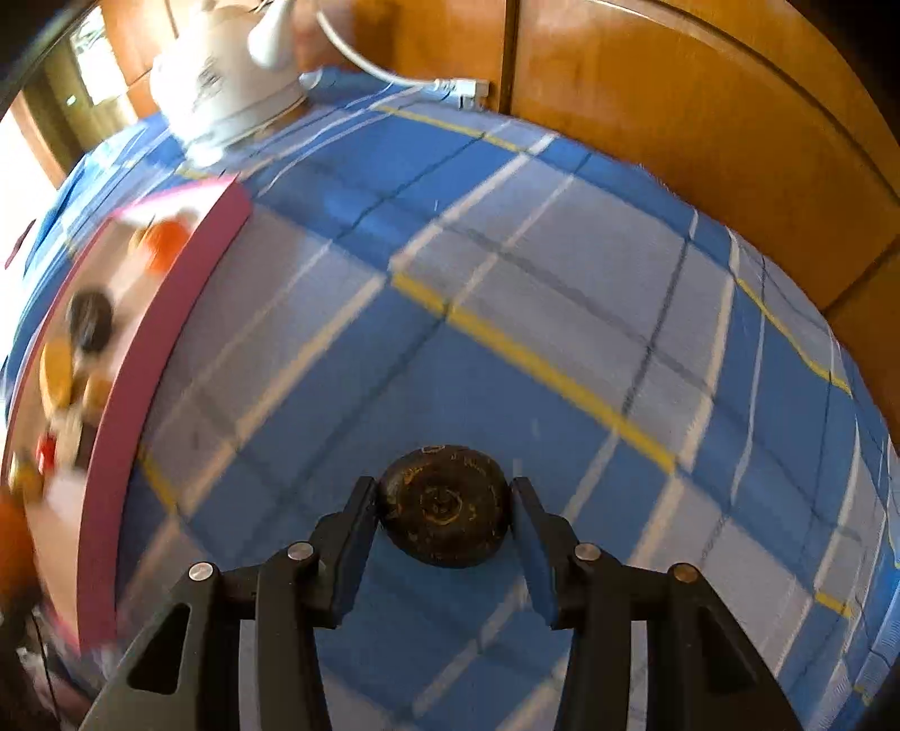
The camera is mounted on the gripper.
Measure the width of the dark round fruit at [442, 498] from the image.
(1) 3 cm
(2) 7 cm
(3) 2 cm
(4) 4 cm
4
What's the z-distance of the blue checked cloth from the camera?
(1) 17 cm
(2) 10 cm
1
